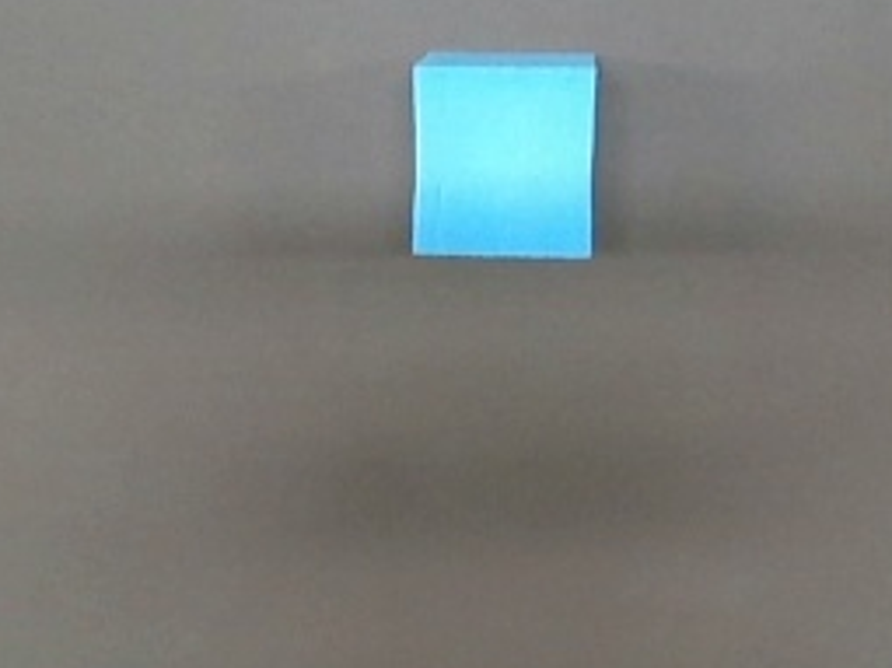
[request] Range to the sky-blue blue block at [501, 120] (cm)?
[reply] Estimated at 42.8 centimetres.
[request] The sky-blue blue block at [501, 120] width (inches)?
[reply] roughly 2.2 inches
